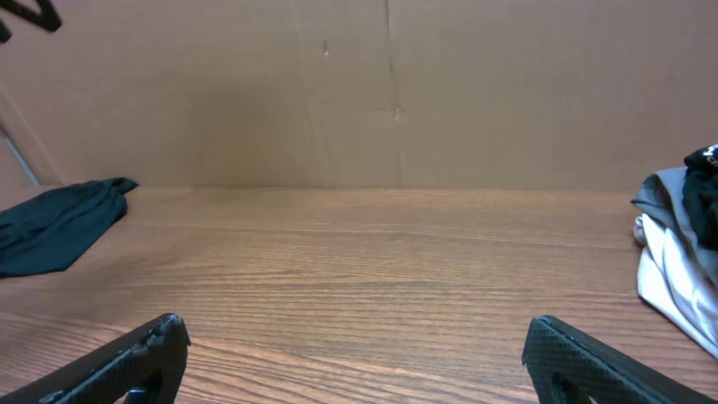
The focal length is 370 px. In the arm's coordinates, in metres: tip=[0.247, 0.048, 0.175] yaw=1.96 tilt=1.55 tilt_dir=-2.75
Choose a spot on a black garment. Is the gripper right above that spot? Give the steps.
Black garment: at (701, 162)
Going straight down, the gripper lands: below the image
Error right in the image: about 0.321 m
Error up in the image: about 0.254 m
Image right, in the arm's axes = (cos(yaw), sin(yaw)) = (cos(1.96), sin(1.96)) = (-0.379, 0.925)
Image up, in the arm's axes = (-sin(yaw), cos(yaw)) = (-0.925, -0.379)
Move = error right * image right + error up * image up = 0.321 * (-0.379, 0.925) + 0.254 * (-0.925, -0.379) = (-0.357, 0.201) m
New position = tip + move = (0.247, 0.048) + (-0.357, 0.201) = (-0.110, 0.249) m
Distance to move = sqrt((-0.357)^2 + 0.201^2) = 0.410 m
Lined up (within 0.02 m)? 0.410 >= 0.02, so no
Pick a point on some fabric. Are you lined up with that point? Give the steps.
Fabric: at (677, 290)
Going straight down, the gripper lands: below the image
Error right in the image: about 0.268 m
Error up in the image: about 0.183 m
Image right, in the arm's axes = (cos(yaw), sin(yaw)) = (cos(1.96), sin(1.96)) = (-0.379, 0.925)
Image up, in the arm's axes = (-sin(yaw), cos(yaw)) = (-0.925, -0.379)
Move = error right * image right + error up * image up = 0.268 * (-0.379, 0.925) + 0.183 * (-0.925, -0.379) = (-0.271, 0.179) m
New position = tip + move = (0.247, 0.048) + (-0.271, 0.179) = (-0.024, 0.227) m
Distance to move = sqrt((-0.271)^2 + 0.179^2) = 0.325 m
Lined up (within 0.02 m)? 0.325 >= 0.02, so no
